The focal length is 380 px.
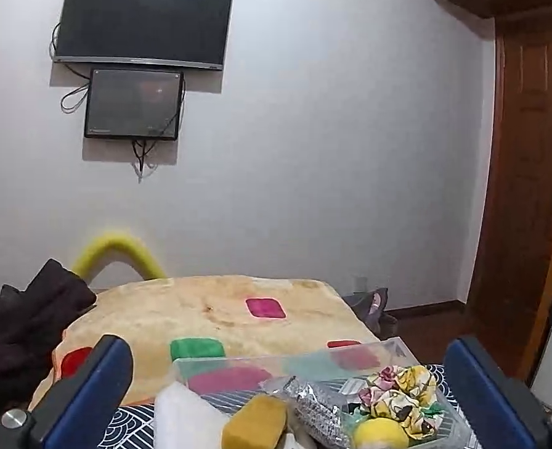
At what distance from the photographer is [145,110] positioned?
4.675ft

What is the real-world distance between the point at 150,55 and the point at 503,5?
2.05 m

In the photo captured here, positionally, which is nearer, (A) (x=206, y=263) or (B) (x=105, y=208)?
(B) (x=105, y=208)

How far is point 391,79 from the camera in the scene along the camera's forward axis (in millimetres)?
1871

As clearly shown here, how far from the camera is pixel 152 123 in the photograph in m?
1.45

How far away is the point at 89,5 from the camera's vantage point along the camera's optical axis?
1242 millimetres

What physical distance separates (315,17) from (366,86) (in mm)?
446

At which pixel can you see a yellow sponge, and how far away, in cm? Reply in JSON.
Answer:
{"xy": [255, 428], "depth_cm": 25.5}

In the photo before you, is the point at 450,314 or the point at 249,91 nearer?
the point at 249,91

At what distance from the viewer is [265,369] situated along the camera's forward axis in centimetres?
39.4

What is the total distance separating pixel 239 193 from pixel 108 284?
0.73 meters

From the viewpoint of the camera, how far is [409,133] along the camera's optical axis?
198.0cm

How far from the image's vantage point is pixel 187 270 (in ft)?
5.57

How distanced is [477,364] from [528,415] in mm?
30

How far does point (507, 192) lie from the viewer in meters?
2.02

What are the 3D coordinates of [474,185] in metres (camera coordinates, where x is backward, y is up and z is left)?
(-2.246, 0.260, -1.303)

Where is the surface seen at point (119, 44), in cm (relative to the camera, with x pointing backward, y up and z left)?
(-132.9, 73.1, 64.1)

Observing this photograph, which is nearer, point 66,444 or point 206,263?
point 66,444
